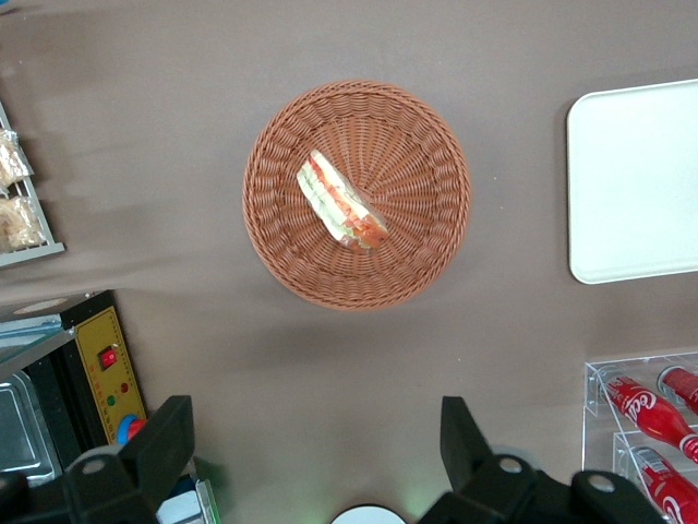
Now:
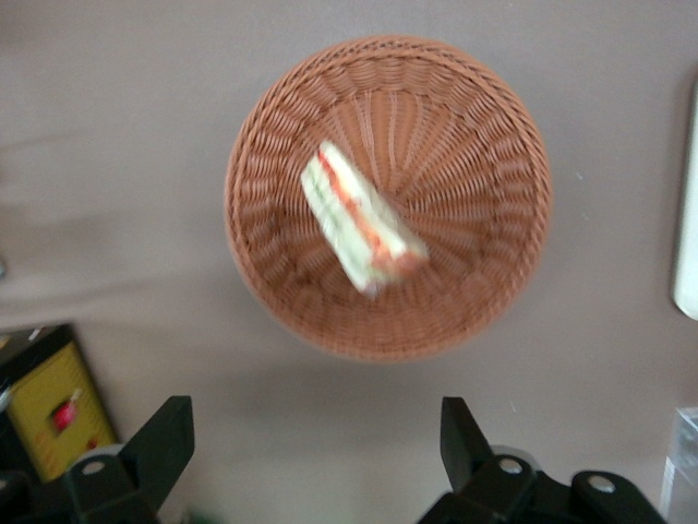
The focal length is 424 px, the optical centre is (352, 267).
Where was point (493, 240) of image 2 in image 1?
[434, 222]
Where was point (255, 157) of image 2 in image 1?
[265, 160]
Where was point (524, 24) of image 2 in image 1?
[449, 75]
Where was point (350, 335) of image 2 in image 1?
[331, 293]
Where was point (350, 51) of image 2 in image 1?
[332, 89]
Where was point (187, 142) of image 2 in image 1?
[214, 151]
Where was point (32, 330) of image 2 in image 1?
[84, 293]
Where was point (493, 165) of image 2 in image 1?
[433, 169]
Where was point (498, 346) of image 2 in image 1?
[445, 308]
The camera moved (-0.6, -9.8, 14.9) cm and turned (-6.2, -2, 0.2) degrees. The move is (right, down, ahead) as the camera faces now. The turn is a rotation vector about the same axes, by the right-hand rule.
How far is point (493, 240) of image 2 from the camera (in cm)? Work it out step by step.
Same point in image 1: (434, 222)
Lens distortion: small
Without the rotation = (434, 222) rotated by (6.2, 2, -0.2) degrees = (451, 174)
Disparity in y = 174 - 240 = -66 px
Pixels from centre = 174 - 267 = -93 px
Depth = (focal length × move down - pixels from centre × move ahead) / disparity = (424 × (-9.8) - (-93) × 14.9) / (-66) = (-4155.2 - (-1385.7)) / (-66) = -2769.5 / (-66) = 42.0 cm
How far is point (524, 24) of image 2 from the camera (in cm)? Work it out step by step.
Same point in image 1: (449, 75)
Lens distortion: small
Without the rotation = (449, 75) rotated by (6.2, 2, -0.2) degrees = (470, 14)
Disparity in x = 470 - 524 = -54 px
Pixels from centre = 470 - 352 = 118 px
Depth = (focal length × move right - pixels from centre × move ahead) / disparity = (424 × (-0.6) - 118 × 14.9) / (-54) = (-254.4 - 1758.2) / (-54) = -2012.6 / (-54) = 37.3 cm
